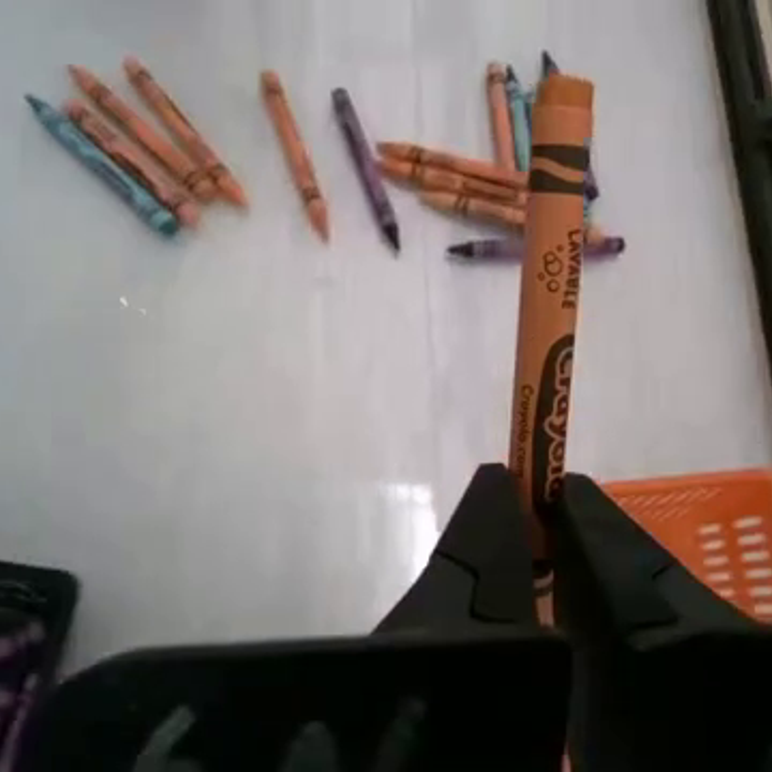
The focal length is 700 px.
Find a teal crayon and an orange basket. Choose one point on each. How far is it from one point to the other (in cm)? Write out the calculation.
Teal crayon: at (88, 153), depth ≈ 30.8 cm
Orange basket: at (717, 515), depth ≈ 29.4 cm
Difference across the image ≈ 31.9 cm
Depth difference = 30.8 − 29.4 = 1.4 cm
Distance = √(difference across the image² + depth difference²) = √(31.9² + 1.4²) = 31.9 cm
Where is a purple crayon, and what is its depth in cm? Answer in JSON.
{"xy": [357, 138], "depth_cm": 34.1}
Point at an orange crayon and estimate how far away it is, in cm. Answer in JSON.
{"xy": [159, 104], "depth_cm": 32.3}
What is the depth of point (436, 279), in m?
0.334
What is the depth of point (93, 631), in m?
0.260
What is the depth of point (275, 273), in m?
0.318
